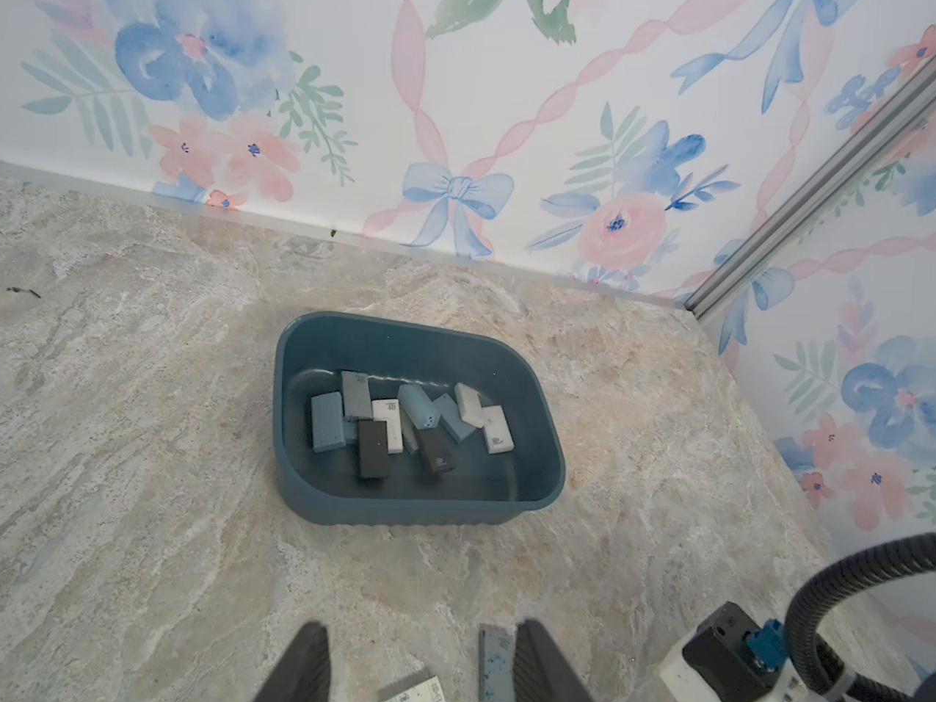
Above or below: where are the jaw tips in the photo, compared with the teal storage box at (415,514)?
The jaw tips appear below the teal storage box at (415,514) in the photo.
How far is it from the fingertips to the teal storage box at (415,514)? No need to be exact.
It measures 0.28 m.
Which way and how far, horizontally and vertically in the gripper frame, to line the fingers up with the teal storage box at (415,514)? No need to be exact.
Move the gripper 0.01 m to the left and 0.17 m down.
